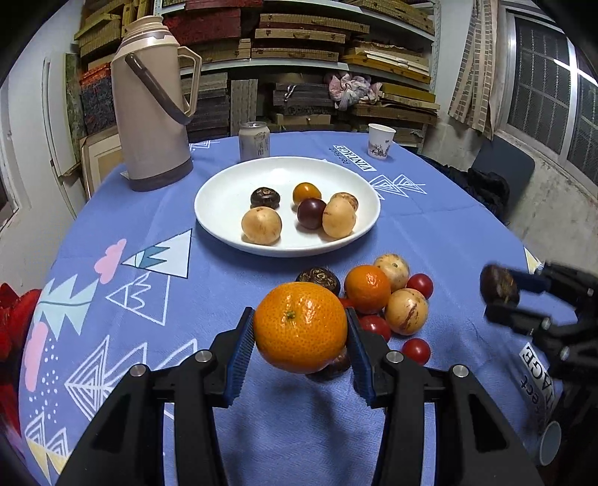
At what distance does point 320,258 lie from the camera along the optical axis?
26.3 centimetres

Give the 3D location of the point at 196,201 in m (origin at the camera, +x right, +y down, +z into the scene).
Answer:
(-0.137, -0.070, 0.278)

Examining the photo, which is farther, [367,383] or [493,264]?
[493,264]

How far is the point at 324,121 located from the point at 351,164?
105.1 centimetres

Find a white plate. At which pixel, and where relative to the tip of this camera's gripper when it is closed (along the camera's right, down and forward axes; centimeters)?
(221,197), offset (-11.9, -12.1, 19.6)

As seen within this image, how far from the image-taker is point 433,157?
5.001 feet

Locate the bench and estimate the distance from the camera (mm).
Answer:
(441,224), 333 mm

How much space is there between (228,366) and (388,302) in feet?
0.525

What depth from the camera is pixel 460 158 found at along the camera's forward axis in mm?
1283

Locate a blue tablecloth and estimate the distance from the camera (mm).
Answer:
(112, 209), 331 mm

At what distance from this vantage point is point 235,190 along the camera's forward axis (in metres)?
0.351

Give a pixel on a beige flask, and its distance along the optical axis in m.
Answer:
[150, 108], 0.284 m

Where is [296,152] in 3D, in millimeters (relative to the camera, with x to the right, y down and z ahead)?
(-7, -250, 524)

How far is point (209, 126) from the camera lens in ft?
3.834

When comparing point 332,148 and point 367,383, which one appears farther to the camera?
point 332,148

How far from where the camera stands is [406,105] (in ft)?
3.980

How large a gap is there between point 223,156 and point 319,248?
1.334ft

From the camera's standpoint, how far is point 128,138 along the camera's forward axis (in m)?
0.307

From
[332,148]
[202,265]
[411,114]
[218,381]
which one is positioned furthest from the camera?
[411,114]

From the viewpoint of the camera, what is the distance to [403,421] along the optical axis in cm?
4.7

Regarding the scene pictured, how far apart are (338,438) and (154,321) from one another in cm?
19.5
